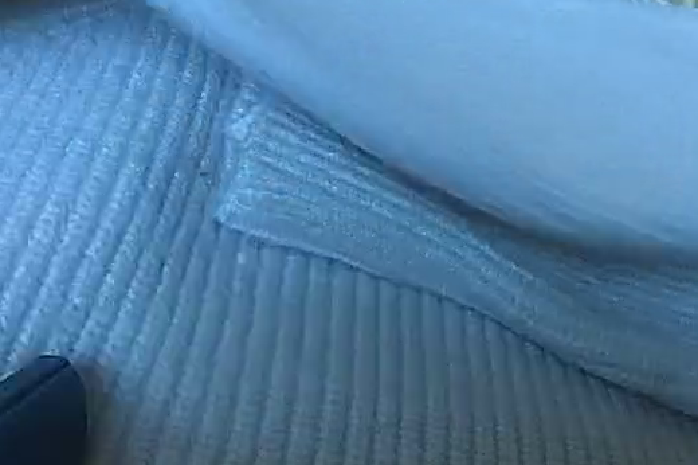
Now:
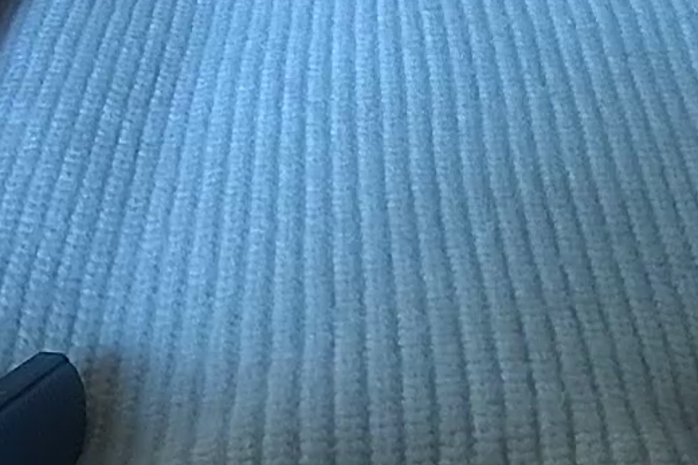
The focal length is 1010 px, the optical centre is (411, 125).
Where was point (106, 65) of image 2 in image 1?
out of view
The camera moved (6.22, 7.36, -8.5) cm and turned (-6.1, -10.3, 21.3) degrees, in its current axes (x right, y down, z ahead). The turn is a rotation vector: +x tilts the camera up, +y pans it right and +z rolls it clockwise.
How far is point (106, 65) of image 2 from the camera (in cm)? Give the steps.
In image 1: out of view, so can't triangulate
Depth by eye ≈ 20.5 cm
